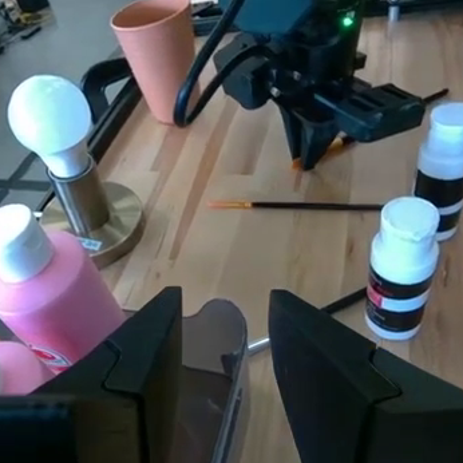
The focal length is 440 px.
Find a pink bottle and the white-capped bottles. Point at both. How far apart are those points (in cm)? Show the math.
Pink bottle: at (46, 283), depth ~ 18.5 cm
White-capped bottles: at (403, 265), depth ~ 22.4 cm
Difference in the image plane ~ 17.2 cm
Depth difference = 22.4 - 18.5 = 3.9 cm
Straight-line distance = sqrt(difference in the image plane**2 + depth difference**2) = sqrt(17.2**2 + 3.9**2) = 17.6 cm
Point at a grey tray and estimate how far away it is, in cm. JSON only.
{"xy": [213, 332], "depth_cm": 23.7}
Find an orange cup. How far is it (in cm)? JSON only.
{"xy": [157, 51], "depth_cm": 44.3}
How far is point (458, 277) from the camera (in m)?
0.29
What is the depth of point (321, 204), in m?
0.37
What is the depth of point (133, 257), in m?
0.38
